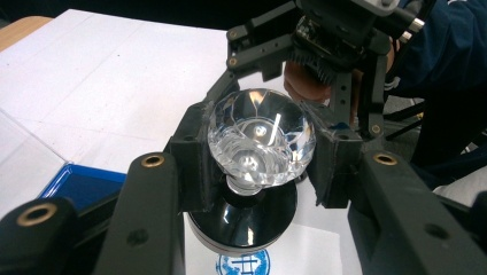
[request] would the faceted crystal knob at (261, 134) be more than 4 inches across
Answer yes or no.
[reply] No
